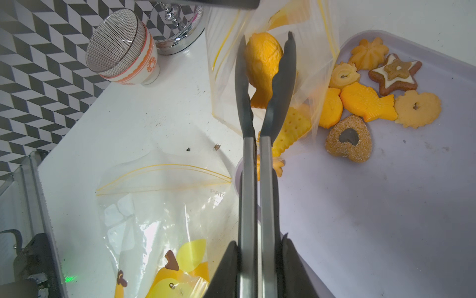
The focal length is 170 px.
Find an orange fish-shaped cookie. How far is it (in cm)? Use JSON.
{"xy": [362, 102], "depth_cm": 18.9}
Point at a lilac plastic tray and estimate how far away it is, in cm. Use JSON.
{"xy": [379, 220], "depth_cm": 16.9}
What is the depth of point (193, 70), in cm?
31.0
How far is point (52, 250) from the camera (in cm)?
29.2
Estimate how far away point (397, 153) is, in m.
0.181
